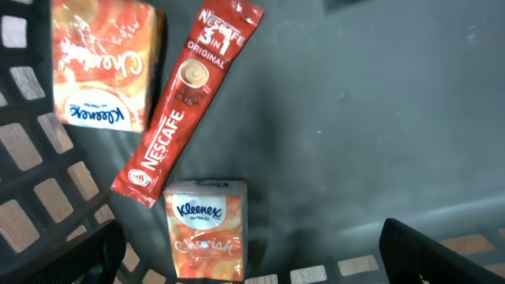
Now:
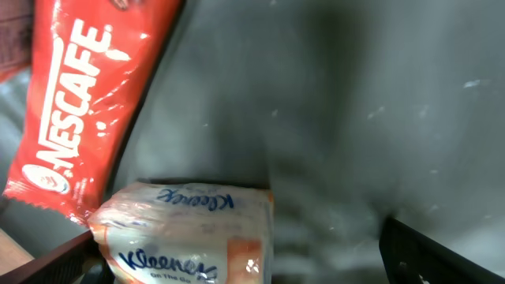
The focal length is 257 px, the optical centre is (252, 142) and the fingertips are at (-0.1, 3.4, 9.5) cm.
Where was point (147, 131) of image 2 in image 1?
[188, 155]
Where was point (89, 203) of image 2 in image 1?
[154, 192]
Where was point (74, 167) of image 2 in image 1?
[155, 170]
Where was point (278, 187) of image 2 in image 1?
[250, 182]
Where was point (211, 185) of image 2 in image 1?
[217, 180]
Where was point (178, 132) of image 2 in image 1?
[203, 155]
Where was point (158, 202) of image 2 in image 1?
[193, 185]
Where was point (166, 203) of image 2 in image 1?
[197, 185]
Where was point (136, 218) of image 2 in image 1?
[184, 191]
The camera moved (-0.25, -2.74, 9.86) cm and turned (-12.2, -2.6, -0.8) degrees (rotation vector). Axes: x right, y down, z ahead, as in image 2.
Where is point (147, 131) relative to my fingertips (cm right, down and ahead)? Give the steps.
Match in image 1: (188, 155)
Lens distortion: small
Without the rotation = (188, 155) rotated by (12.2, 2.6, 0.8) degrees = (200, 99)
Disparity in x = 200 - 147 = 53 px
Pixels from centre = 200 - 252 = -52 px
Depth = (focal length * move right - pixels from centre * move ahead) / disparity = (257 * (-0.25) - (-52) * 9.86) / 53 = (-64.25 - (-512.72)) / 53 = 448.47 / 53 = 8.5 cm
Right of the camera = (x - centre x) * depth / focal length = (147 - 252) * 8.5 / 257 = -3.5 cm
Down from the camera = (y - centre y) * depth / focal length = (131 - 142) * 8.5 / 257 = -0.4 cm
Offset = (right, down, depth) - fingertips = (-3.5, -0.4, 8.5) - (-0.1, 3.4, 9.5) = (-3.4, -3.8, -1.0) cm
Would the fingertips close on that exact spot? no
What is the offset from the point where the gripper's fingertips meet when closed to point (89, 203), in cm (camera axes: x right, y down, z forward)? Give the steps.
Match in image 1: (154, 192)
Lens distortion: small
Without the rotation = (154, 192) rotated by (12.2, 2.6, 0.8) degrees = (168, 135)
Disparity in x = 168 - 89 = 79 px
Pixels from centre = 168 - 252 = -84 px
Depth = (focal length * move right - pixels from centre * move ahead) / disparity = (257 * (-0.25) - (-84) * 9.86) / 79 = (-64.25 - (-828.24)) / 79 = 763.99 / 79 = 9.7 cm
Right of the camera = (x - centre x) * depth / focal length = (89 - 252) * 9.7 / 257 = -6.2 cm
Down from the camera = (y - centre y) * depth / focal length = (203 - 142) * 9.7 / 257 = 2.3 cm
Offset = (right, down, depth) - fingertips = (-6.2, 2.3, 9.7) - (-0.1, 3.4, 9.5) = (-6.1, -1.1, 0.2) cm
Would the fingertips close on that exact spot? no
